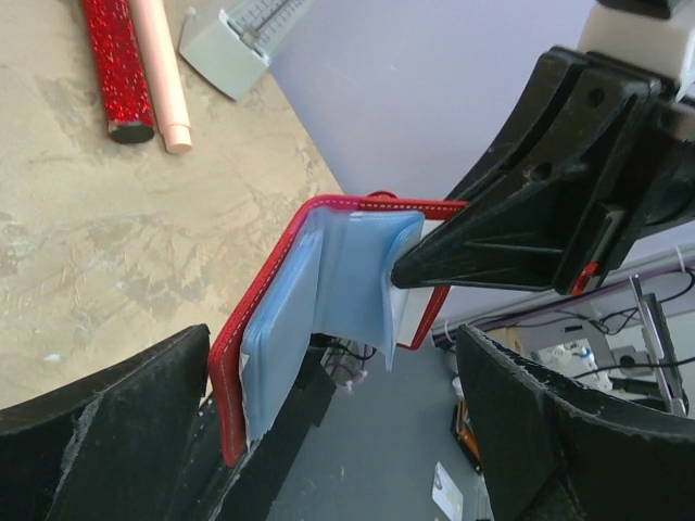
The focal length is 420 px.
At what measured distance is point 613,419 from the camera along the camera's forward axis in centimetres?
7.1

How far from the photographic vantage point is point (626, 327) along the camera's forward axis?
0.769 m

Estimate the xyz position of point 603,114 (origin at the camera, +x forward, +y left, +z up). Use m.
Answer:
(0.159, -0.095, 0.057)

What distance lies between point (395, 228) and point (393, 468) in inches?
18.37

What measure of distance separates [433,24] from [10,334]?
1.999 feet

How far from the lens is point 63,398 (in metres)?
0.083

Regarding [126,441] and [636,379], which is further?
[636,379]

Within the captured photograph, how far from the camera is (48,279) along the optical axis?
0.302 metres

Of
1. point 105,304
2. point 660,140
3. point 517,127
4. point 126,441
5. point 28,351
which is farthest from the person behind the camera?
point 105,304

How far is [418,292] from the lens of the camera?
0.216 m

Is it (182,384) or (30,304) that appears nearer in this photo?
(182,384)

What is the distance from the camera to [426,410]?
68.4 cm

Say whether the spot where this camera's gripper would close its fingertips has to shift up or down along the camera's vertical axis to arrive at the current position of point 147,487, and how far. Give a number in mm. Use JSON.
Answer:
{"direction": "down", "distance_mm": 30}

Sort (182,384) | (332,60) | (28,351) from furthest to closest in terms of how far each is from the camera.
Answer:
1. (332,60)
2. (28,351)
3. (182,384)

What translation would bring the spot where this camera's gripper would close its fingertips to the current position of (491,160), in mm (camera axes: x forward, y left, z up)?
(52, -73, 74)

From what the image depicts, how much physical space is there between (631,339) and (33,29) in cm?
94.7

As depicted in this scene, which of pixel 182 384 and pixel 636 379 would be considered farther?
pixel 636 379

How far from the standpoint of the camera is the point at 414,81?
64.6cm

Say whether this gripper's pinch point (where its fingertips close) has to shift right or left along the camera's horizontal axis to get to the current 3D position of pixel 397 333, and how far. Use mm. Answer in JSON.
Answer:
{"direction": "right", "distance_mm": 31}

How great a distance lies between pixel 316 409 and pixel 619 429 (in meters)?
0.444

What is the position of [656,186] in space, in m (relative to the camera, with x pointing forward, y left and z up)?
(0.171, -0.124, 0.032)

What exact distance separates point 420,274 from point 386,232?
0.028 meters

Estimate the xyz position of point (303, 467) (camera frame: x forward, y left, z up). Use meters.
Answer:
(0.429, 0.052, -0.207)

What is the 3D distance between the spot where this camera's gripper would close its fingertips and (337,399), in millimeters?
390

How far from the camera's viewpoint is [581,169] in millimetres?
175

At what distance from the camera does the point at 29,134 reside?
0.327 meters

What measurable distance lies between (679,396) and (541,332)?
1.045 ft
